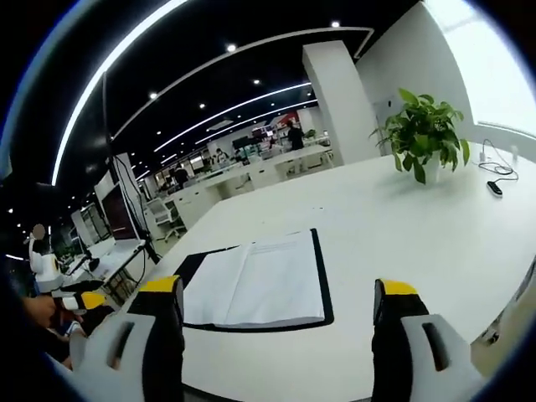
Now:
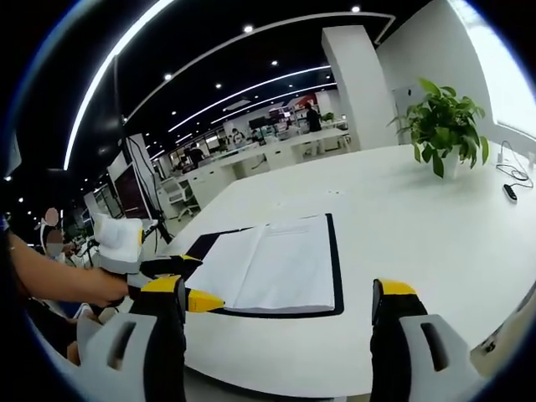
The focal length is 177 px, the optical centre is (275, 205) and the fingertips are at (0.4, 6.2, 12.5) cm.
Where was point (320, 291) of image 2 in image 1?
[310, 303]
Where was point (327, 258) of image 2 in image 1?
[314, 271]
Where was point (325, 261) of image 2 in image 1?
[312, 274]
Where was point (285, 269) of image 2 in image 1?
[273, 284]
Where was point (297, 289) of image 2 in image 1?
[287, 302]
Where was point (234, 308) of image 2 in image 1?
[224, 324]
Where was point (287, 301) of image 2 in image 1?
[277, 314]
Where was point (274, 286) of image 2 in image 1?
[263, 301]
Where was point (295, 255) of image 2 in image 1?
[282, 270]
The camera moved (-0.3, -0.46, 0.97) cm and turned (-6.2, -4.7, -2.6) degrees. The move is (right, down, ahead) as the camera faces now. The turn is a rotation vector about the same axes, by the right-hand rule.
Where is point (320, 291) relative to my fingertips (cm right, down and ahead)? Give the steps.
Match in image 1: (310, 303)
Lens distortion: too large to triangulate
Estimated depth: about 26.9 cm
Right of the camera: about 7.8 cm
Down from the camera: about 14.7 cm
From the fingertips = (right, down, depth) - fingertips = (7.8, 14.7, 26.9) - (0.4, 6.2, 12.5) = (7.4, 8.5, 14.4) cm
Between the fingers? no
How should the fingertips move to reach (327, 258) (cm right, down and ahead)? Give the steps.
Match in image 1: (314, 271)
Lens distortion: small
Corrected for the turn = (314, 271) rotated by (6.2, 4.7, 2.6) degrees = (325, 253)
Shift in y = 253 - 258 = -5 px, too small to triangulate
Estimated depth: about 33.9 cm
Right of the camera: about 10.8 cm
Down from the camera: about 10.8 cm
From the fingertips = (right, down, depth) - fingertips = (10.8, 10.8, 33.9) - (0.4, 6.2, 12.5) = (10.4, 4.6, 21.4) cm
Between the fingers? no
